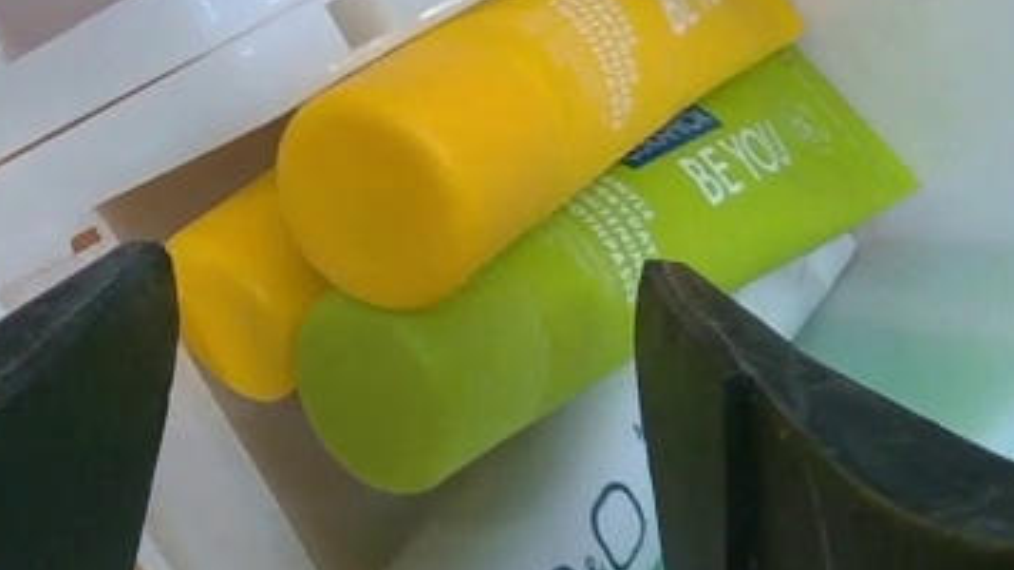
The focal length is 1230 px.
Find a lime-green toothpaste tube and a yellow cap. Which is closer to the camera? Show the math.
Lime-green toothpaste tube: pixel (767, 169), depth ≈ 21.7 cm
Yellow cap: pixel (246, 283), depth ≈ 17.0 cm
Compare the depths: 17.0 < 21.7
Closer to the camera: yellow cap
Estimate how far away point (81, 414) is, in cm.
11.4
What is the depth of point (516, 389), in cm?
16.2
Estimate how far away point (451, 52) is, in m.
0.155
